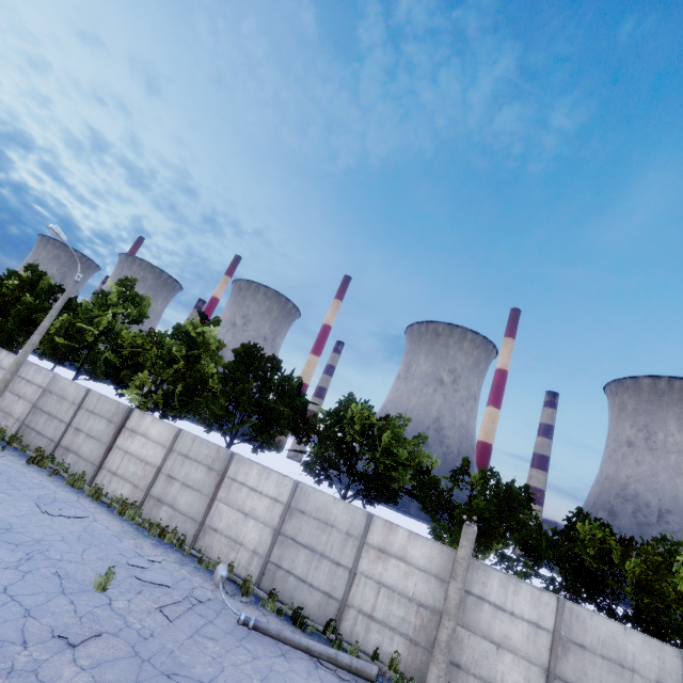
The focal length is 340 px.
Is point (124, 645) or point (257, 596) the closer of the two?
point (124, 645)

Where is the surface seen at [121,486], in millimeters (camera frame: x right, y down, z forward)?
(-9539, 6259, 14781)

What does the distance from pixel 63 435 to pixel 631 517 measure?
284ft

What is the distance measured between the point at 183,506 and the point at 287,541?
471 centimetres

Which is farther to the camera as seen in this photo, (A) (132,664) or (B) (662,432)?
(B) (662,432)

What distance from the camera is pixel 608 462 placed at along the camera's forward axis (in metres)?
74.1

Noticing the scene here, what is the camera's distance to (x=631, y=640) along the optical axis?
9.22 metres

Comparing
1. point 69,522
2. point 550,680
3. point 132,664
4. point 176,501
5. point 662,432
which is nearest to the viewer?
point 132,664

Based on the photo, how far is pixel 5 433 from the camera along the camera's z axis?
1756cm

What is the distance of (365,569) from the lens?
11.4 meters

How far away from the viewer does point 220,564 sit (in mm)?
11719

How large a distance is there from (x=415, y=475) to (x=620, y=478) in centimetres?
7751

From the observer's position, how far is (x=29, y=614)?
22.9 feet

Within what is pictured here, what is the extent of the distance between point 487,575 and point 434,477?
682cm

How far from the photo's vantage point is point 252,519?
507 inches

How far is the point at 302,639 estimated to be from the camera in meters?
9.35

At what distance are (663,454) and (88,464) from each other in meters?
91.0

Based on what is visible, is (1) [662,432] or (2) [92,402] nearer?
(2) [92,402]

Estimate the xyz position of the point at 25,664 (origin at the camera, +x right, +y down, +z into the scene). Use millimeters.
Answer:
(-5447, 5557, 5879)

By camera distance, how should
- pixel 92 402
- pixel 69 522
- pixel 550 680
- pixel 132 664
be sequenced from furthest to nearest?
pixel 92 402 → pixel 69 522 → pixel 550 680 → pixel 132 664

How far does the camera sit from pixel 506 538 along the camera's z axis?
15.0 meters

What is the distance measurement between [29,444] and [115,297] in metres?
11.9

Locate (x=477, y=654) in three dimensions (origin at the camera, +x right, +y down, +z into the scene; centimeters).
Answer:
(392, 903, 984)
